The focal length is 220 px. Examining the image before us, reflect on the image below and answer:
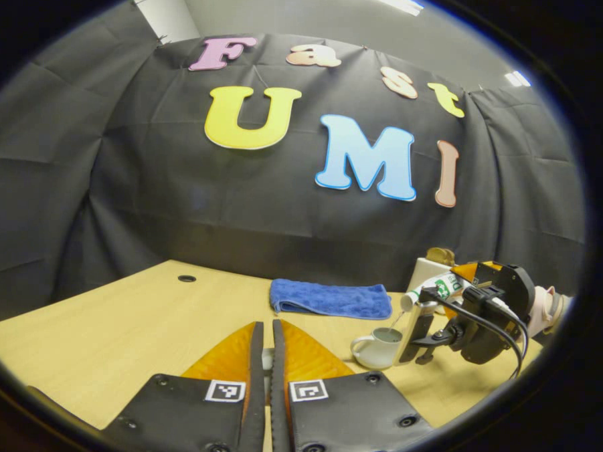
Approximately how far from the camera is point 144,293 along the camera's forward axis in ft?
1.289

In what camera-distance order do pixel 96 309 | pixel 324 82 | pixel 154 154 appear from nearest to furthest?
pixel 96 309
pixel 154 154
pixel 324 82

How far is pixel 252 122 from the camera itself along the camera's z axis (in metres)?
0.674

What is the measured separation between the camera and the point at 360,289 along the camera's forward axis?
0.659 m

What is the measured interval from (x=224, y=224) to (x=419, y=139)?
912 millimetres

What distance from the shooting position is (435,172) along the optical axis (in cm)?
77.3

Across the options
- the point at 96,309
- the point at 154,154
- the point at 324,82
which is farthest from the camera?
the point at 324,82

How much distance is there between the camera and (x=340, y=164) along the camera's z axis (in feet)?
2.382

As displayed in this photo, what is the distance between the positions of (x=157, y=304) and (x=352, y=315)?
495 mm

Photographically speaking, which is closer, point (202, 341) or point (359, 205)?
point (202, 341)

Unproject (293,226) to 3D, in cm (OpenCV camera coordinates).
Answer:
(-2.7, 0.1, 71.6)

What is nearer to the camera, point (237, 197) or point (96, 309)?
point (96, 309)

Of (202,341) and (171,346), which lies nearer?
(171,346)

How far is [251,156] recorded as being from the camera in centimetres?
68.7

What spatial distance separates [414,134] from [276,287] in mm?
905

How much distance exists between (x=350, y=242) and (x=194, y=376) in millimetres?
709

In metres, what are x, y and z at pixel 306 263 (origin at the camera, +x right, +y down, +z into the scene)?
(0.021, 0.150, 0.735)

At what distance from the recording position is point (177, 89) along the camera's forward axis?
0.593 m

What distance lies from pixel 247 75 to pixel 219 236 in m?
0.804

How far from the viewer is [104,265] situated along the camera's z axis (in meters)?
0.570

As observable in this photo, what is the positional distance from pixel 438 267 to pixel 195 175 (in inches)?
35.92

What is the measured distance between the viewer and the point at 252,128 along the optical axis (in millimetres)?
672

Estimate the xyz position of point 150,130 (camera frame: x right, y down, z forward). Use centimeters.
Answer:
(-54.4, -42.0, 57.0)
